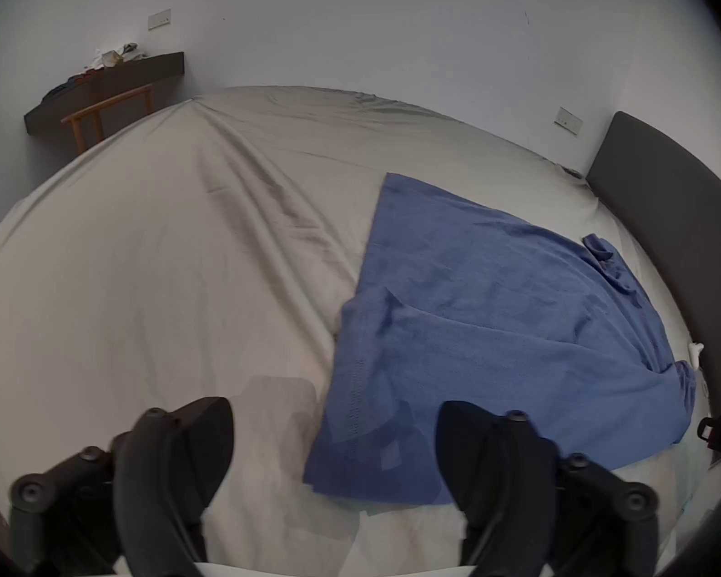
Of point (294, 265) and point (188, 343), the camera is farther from point (294, 265).
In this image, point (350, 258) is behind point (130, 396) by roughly 4.7 inches.
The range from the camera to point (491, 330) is 8.5 inches.
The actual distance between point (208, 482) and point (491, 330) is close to 9.1 inches.
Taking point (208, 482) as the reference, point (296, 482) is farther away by 2.3 inches.
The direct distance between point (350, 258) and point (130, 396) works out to 8.6 inches.
